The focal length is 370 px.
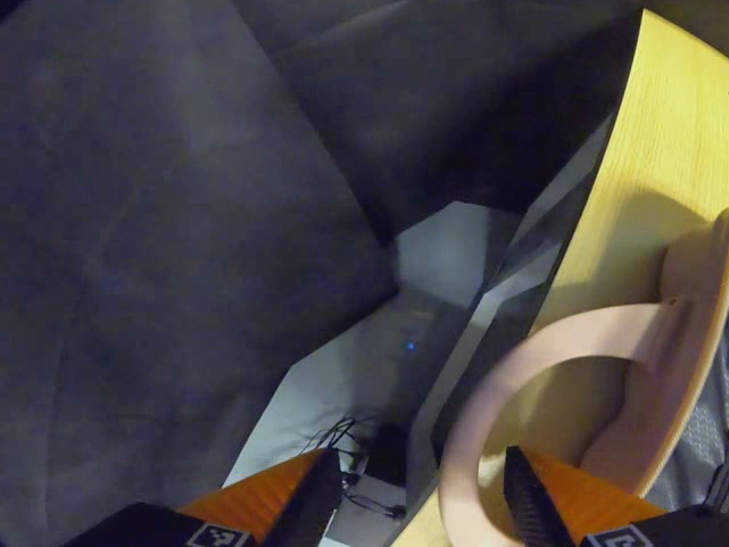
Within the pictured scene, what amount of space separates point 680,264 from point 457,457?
0.17 meters

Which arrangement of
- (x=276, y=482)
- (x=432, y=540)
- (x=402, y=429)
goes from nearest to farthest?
(x=276, y=482)
(x=432, y=540)
(x=402, y=429)

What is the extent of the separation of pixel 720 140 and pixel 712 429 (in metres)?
0.27

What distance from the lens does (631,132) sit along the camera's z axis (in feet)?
0.64

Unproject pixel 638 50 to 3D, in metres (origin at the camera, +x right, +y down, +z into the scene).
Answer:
(0.242, -0.255, 0.212)

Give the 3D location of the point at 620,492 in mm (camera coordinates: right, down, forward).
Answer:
(80, 83, 78)

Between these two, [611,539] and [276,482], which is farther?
[276,482]

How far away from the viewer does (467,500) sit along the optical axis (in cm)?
12.8

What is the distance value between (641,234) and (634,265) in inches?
0.98

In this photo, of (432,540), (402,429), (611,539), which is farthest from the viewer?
(402,429)

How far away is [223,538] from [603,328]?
0.562 ft

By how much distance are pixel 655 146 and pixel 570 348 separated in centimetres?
19.5

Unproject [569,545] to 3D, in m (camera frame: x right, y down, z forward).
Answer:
(0.049, 0.082, 0.059)

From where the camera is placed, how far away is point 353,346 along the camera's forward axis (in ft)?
3.43

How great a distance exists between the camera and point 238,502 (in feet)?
0.30

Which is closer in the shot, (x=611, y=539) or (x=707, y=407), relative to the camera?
(x=611, y=539)

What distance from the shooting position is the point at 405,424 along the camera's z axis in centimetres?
99.5

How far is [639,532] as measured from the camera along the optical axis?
48mm

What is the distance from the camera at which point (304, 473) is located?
11.9cm

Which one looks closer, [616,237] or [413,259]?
[616,237]

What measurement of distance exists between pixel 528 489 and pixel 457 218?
1040mm

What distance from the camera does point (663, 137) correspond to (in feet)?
0.63

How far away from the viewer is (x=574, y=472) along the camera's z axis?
0.10m
